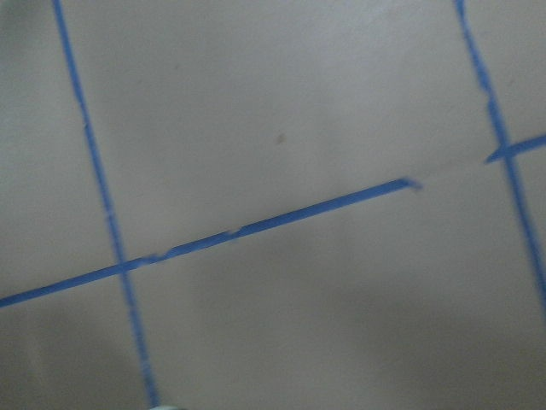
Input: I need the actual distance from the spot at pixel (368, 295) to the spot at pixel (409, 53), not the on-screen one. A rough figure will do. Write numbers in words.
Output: two hundred twenty-nine millimetres
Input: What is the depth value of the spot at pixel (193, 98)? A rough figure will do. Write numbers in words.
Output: three hundred ninety-two millimetres
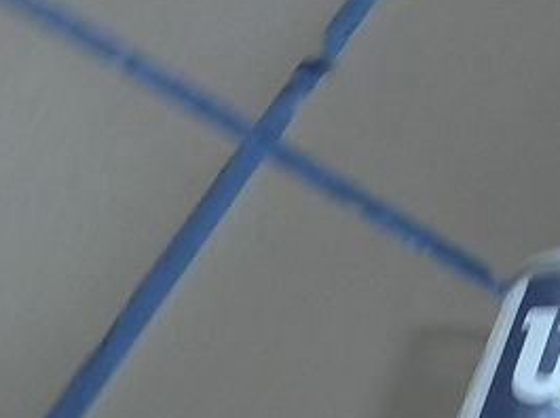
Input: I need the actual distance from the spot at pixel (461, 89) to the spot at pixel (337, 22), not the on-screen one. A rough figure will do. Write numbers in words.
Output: fifty-eight millimetres
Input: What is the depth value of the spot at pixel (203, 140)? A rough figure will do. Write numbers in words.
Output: three hundred seventy-four millimetres
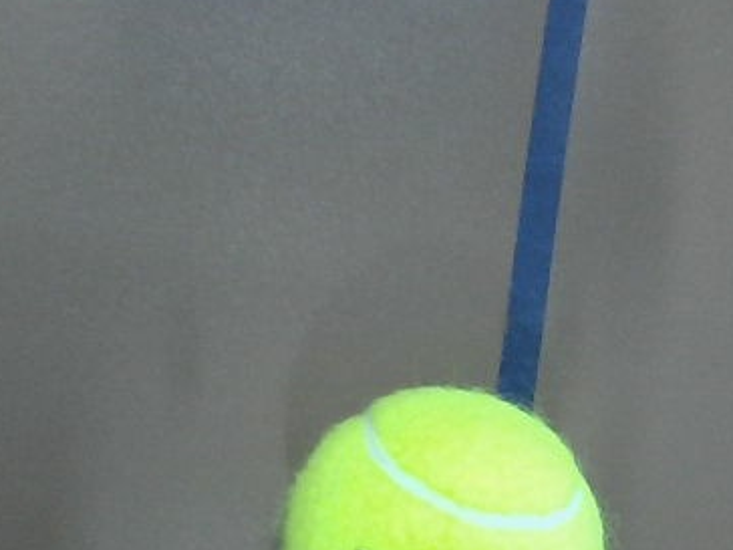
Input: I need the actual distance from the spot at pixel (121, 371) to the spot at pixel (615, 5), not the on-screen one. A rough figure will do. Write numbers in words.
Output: one hundred fifty-six millimetres
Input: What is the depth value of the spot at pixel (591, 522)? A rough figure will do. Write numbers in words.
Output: one hundred eighty-nine millimetres
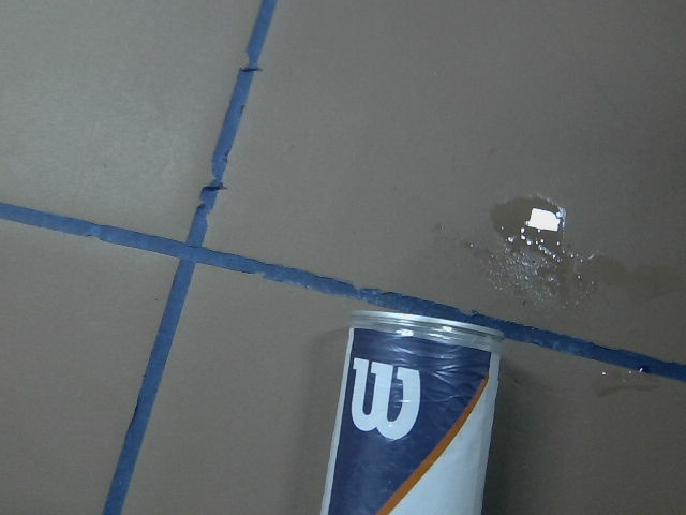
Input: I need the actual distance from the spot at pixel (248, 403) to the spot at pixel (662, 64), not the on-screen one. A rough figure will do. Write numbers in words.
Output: three hundred thirty-five millimetres
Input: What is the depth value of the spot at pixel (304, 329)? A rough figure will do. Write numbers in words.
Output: two hundred ninety-two millimetres
